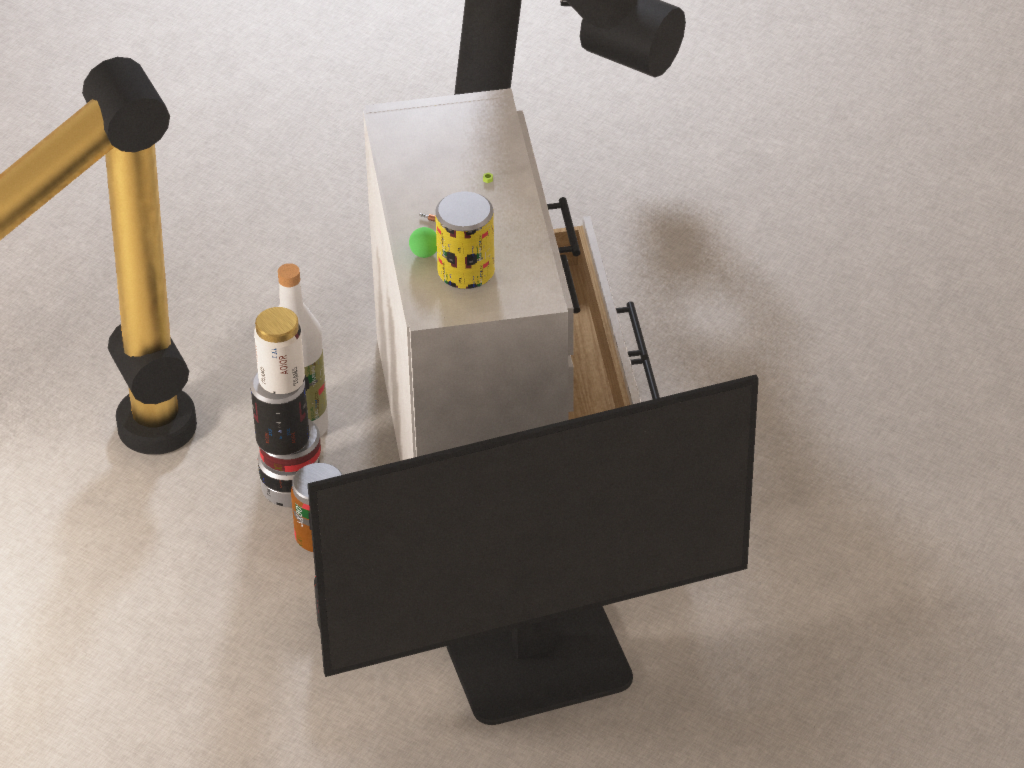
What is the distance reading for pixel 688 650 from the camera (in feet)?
13.94

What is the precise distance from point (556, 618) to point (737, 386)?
0.44 meters

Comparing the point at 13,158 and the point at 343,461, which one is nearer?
the point at 343,461

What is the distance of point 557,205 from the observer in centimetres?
430.6

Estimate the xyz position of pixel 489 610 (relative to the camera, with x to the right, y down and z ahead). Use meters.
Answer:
(-0.029, 0.294, 4.125)

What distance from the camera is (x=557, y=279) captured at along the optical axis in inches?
162.16

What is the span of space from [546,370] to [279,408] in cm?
39.2

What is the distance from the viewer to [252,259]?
188.96 inches

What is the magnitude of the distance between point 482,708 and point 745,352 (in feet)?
2.52

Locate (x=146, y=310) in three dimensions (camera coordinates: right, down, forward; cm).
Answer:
(-49.9, -10.0, 434.5)

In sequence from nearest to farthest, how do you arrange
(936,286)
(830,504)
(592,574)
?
(592,574) < (830,504) < (936,286)

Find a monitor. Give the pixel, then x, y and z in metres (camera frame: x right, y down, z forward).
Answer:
(534, 545), at (0.029, 0.206, 4.065)

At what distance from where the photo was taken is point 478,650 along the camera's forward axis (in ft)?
13.91

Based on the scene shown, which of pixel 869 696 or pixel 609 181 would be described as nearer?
pixel 869 696

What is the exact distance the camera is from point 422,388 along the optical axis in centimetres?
413.1

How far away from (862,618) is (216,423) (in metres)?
0.97

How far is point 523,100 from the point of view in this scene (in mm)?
5051

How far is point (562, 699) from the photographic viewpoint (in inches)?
164.58

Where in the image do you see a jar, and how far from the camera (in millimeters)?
(279, 350), 4229 millimeters
